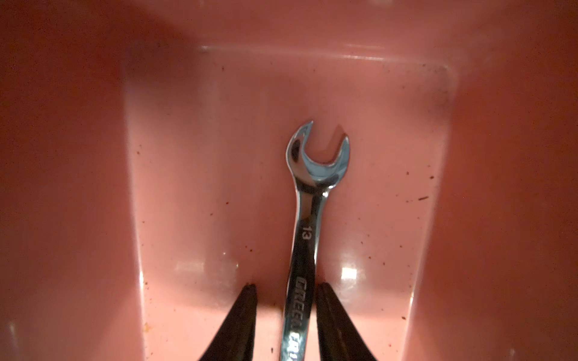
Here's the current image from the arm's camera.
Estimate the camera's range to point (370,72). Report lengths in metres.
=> About 0.081 metres from the camera.
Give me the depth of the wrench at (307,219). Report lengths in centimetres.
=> It's about 8.9 centimetres away.
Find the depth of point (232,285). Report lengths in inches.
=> Close to 3.9 inches.
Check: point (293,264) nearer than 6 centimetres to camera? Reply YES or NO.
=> NO
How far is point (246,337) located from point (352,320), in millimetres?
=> Roughly 57 millimetres.
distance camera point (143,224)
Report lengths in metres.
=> Close to 0.094 metres.
